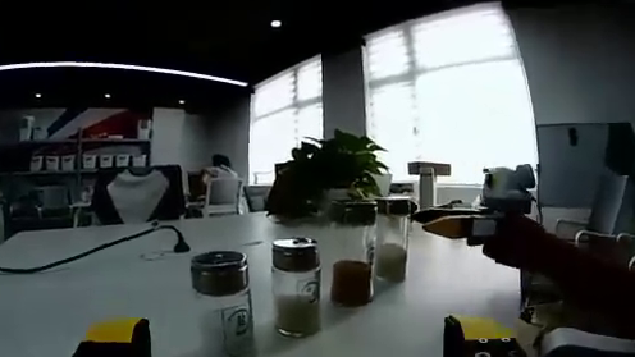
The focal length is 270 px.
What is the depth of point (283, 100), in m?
3.75
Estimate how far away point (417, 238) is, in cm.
69.0
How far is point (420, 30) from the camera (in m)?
2.14
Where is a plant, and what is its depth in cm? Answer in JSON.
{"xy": [343, 160], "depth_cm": 98.6}
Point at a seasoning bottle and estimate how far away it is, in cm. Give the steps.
Location: (297, 271)
Opposite edges: (273, 287), (319, 287)
Size in pixels = 319 - 273 = 46 px
True size ≈ 4.2 cm
Distance = focal length * true size / size in pixels = 270 * 4.2 / 46 = 24.7 cm
